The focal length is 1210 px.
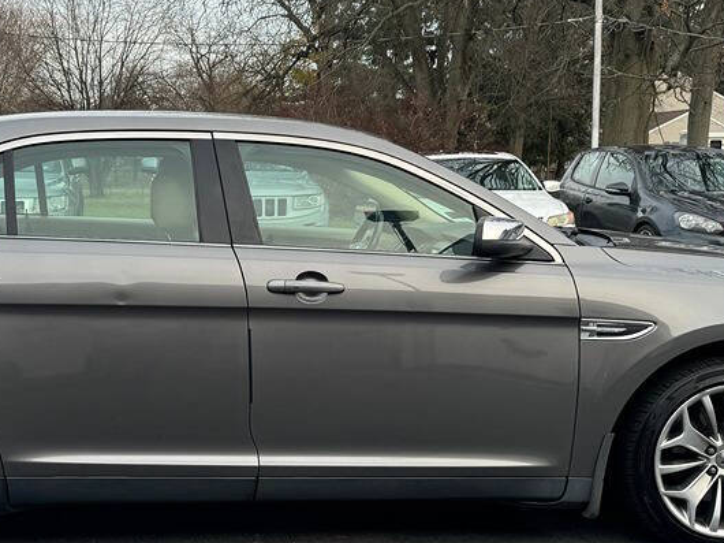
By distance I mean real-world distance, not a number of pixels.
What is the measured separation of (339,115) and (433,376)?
24632 millimetres

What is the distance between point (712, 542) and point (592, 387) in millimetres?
792

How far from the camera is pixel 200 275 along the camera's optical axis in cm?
425

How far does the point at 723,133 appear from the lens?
260 ft

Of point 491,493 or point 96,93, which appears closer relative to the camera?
point 491,493

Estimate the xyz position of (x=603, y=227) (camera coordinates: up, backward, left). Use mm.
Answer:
(529, -15645, -2978)

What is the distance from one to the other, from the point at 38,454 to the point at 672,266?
2477mm

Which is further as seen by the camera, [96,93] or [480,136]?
[96,93]

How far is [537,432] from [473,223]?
0.81m

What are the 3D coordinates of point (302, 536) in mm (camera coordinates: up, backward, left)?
(-1046, -4746, 235)

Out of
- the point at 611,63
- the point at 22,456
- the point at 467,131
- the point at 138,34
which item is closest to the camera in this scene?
the point at 22,456

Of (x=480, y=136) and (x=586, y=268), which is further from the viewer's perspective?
(x=480, y=136)

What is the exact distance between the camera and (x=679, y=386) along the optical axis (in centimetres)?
465

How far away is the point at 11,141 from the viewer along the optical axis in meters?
4.33

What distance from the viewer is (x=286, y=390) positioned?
4.31 m

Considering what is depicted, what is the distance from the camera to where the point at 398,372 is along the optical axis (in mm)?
4382

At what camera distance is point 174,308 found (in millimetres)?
4214

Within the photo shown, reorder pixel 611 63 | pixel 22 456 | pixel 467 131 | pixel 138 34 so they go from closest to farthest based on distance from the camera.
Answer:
1. pixel 22 456
2. pixel 611 63
3. pixel 467 131
4. pixel 138 34

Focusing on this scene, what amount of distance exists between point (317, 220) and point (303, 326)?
1.37 feet

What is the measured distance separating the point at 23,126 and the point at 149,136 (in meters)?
0.46

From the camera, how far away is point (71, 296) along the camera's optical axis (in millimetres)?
4147

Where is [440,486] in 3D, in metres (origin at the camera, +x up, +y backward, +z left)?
(-0.79, -4.47, -0.28)

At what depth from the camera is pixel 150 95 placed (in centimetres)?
4144
